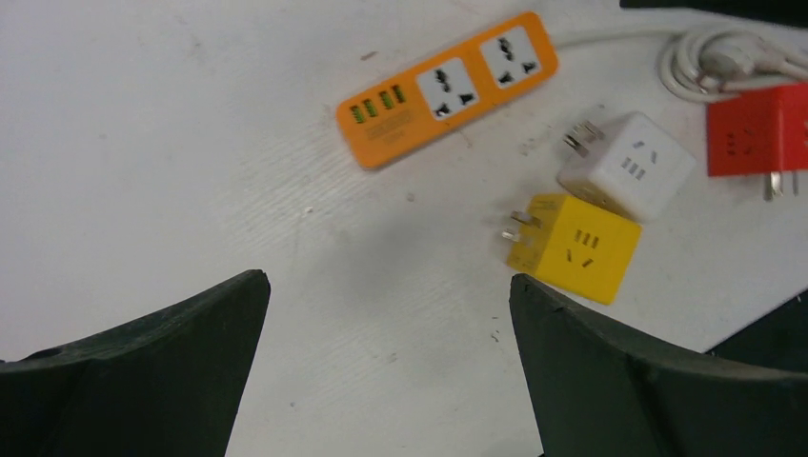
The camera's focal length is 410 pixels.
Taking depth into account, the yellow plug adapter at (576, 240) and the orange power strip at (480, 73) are 130 mm apart.
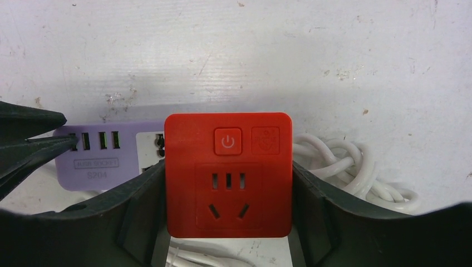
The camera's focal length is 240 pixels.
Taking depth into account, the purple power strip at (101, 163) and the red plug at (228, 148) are 118 mm apart.
